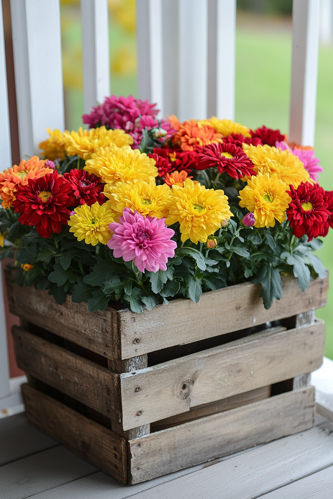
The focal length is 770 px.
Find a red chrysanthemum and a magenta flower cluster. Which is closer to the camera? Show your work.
Red chrysanthemum: pixel (44, 204), depth ~ 91.8 cm
Magenta flower cluster: pixel (127, 117), depth ~ 112.7 cm
Comparison: 91.8 < 112.7
Answer: red chrysanthemum
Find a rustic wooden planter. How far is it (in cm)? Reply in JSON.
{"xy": [168, 375], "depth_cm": 97.6}
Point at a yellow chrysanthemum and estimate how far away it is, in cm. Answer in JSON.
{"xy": [122, 165], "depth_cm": 95.8}
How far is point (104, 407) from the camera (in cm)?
97.5
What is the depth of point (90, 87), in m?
1.246
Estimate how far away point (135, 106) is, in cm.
113.7
